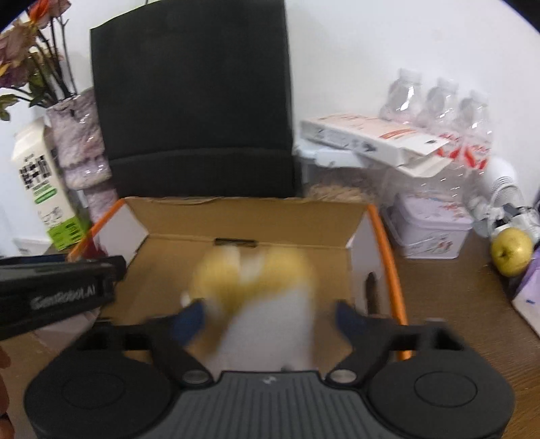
> Between point column 270, row 114 and the blurred yellow-and-white plush toy at column 260, row 287, how much farther out is the latter? Measure in centimeters.
4.7
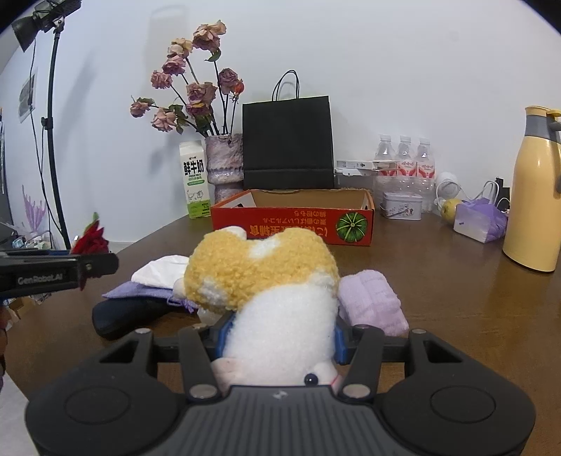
> Between the folded lilac towel at column 372, row 297 and the white cloth at column 159, row 270, how much farther out is the latter? Measure in centimeters.
7.5
